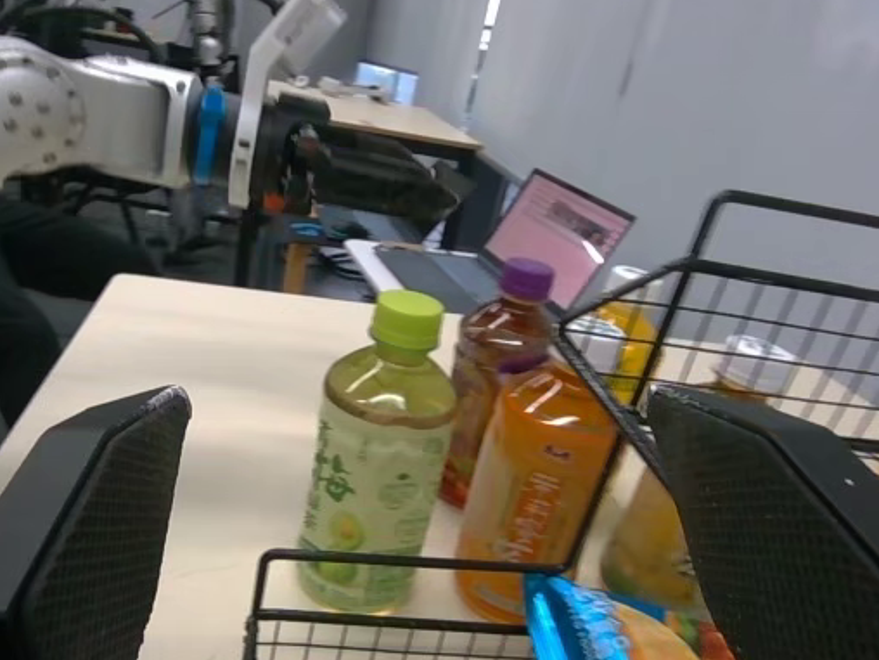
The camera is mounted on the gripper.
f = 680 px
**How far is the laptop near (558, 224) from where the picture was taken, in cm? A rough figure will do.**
~123 centimeters

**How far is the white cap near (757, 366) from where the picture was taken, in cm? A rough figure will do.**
~31 centimeters

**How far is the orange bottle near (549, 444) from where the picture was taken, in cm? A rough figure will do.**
~31 centimeters

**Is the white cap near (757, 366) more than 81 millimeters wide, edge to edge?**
no

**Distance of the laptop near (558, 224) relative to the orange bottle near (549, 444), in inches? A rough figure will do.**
~39 inches

